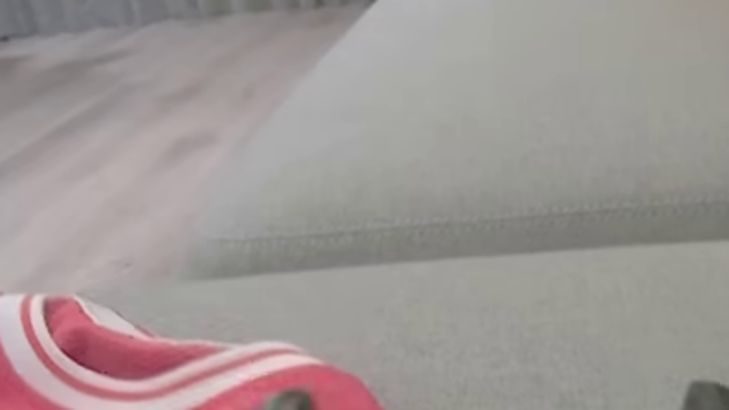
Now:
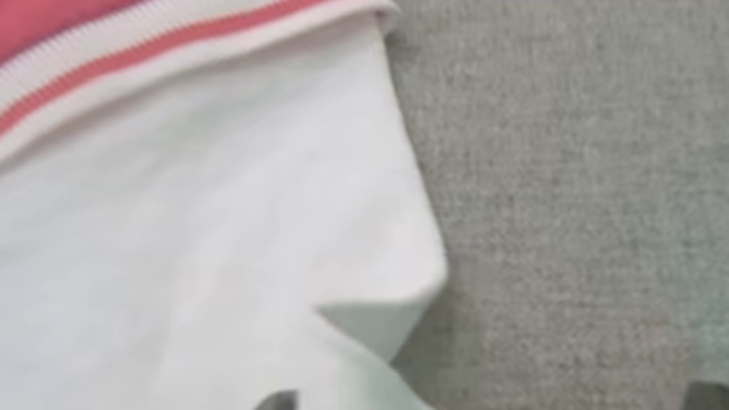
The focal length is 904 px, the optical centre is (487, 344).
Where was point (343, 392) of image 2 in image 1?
out of view
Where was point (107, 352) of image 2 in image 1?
out of view
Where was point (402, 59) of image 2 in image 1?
out of view
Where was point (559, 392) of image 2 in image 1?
out of view
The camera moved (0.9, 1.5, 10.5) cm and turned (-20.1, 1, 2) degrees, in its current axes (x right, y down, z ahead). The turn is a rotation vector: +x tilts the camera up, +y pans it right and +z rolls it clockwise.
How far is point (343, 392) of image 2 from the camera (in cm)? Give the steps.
In image 1: out of view, so can't triangulate
Estimated depth ≈ 10.0 cm
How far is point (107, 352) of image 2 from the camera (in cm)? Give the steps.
In image 1: out of view, so can't triangulate
Estimated depth ≈ 10.8 cm
